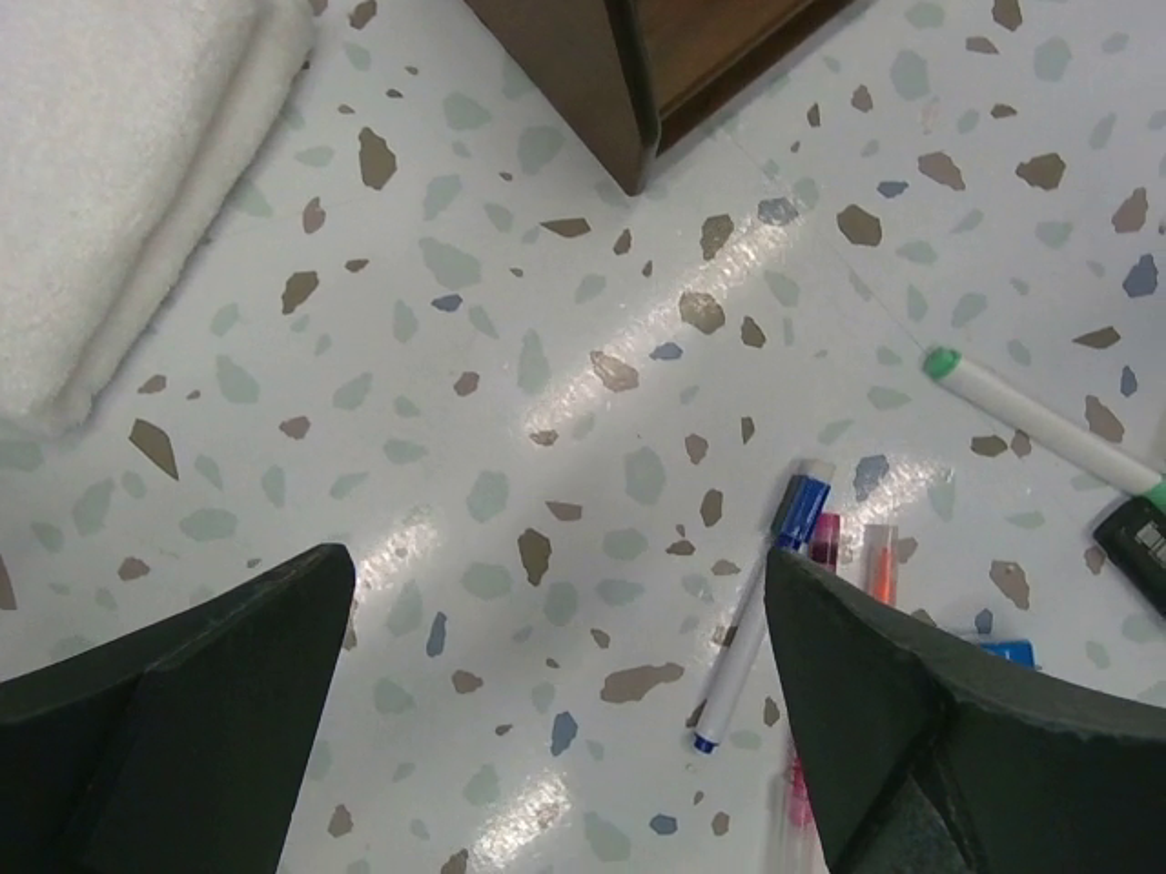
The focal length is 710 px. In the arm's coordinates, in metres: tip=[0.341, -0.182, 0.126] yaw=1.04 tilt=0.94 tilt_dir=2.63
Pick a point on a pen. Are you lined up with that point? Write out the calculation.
Pen: pixel (811, 483)
Where the gripper would land if lowered straight down: (573, 538)
Gap right in the image ≈ 0.085 m
Gap up in the image ≈ 0.020 m
Image right, in the arm's axes = (cos(yaw), sin(yaw)) = (cos(1.04), sin(1.04)) = (0.506, 0.862)
Image up, in the arm's axes = (-sin(yaw), cos(yaw)) = (-0.862, 0.506)
Move = gap right × image right + gap up × image up = 0.085 × (0.506, 0.862) + 0.020 × (-0.862, 0.506) = (0.026, 0.083) m
New position = tip + move = (0.341, -0.182) + (0.026, 0.083) = (0.367, -0.099) m
Length of the move = √(0.026² + 0.083²) = 0.087 m
Lined up (within 0.02 m)? 0.087 ≥ 0.02, so no
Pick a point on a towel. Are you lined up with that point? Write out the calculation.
Towel: pixel (139, 108)
Where the gripper would land if lowered straight down: (573, 538)
Gap right in the image ≈ -0.144 m
Gap up in the image ≈ 0.141 m
Image right, in the arm's axes = (cos(yaw), sin(yaw)) = (cos(1.04), sin(1.04)) = (0.506, 0.862)
Image up, in the arm's axes = (-sin(yaw), cos(yaw)) = (-0.862, 0.506)
Move = gap right × image right + gap up × image up = -0.144 × (0.506, 0.862) + 0.141 × (-0.862, 0.506) = (-0.194, -0.053) m
New position = tip + move = (0.341, -0.182) + (-0.194, -0.053) = (0.147, -0.235) m
Length of the move = √((-0.194)² + (-0.053)²) = 0.201 m
Lined up (within 0.02 m)? 0.201 ≥ 0.02, so no
